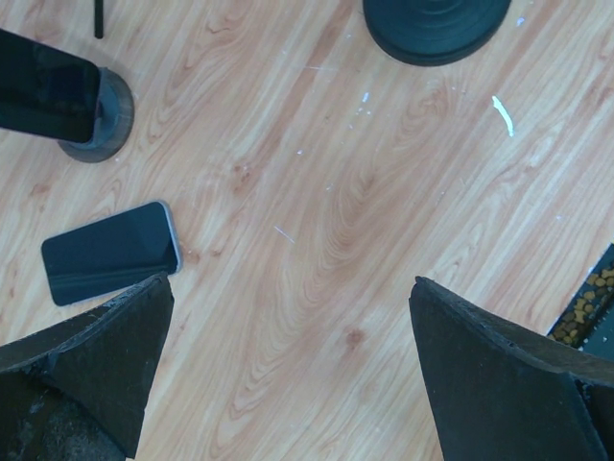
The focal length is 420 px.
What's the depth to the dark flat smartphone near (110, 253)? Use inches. 15.3in
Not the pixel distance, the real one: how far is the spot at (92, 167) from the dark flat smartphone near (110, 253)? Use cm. 9.0cm
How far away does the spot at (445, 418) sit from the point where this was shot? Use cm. 11.6cm
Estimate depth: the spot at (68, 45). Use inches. 16.3in
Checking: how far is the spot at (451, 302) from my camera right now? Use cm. 11.6cm
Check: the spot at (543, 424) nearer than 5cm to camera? no
